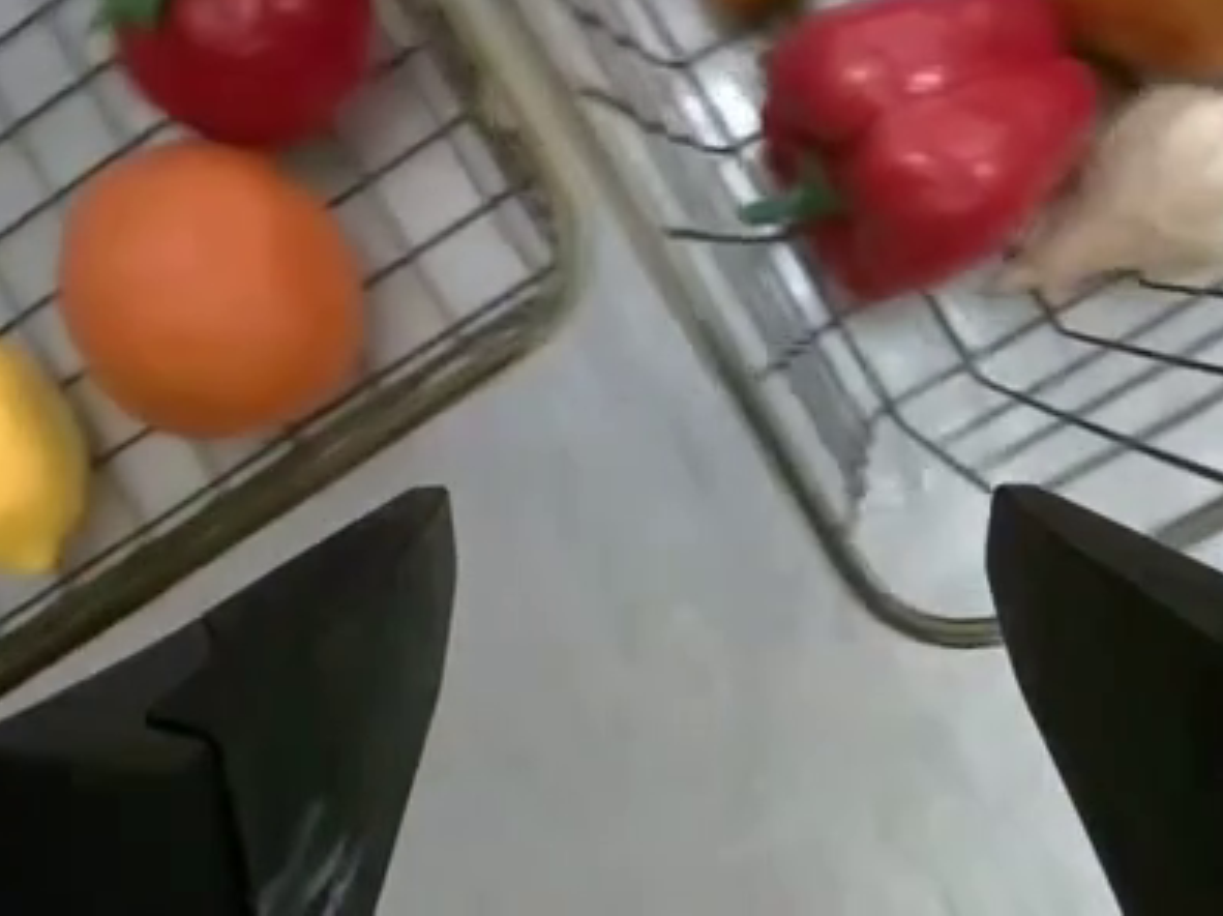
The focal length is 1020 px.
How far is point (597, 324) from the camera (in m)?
0.294
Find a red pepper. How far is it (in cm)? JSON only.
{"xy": [932, 91], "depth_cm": 22.6}
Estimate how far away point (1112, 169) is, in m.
0.244
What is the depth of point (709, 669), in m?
0.289
